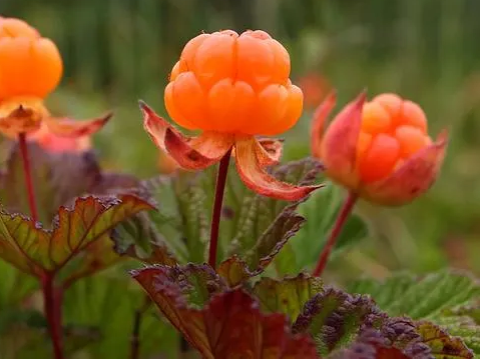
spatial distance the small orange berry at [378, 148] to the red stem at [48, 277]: 56 mm
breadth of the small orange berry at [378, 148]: 22 mm
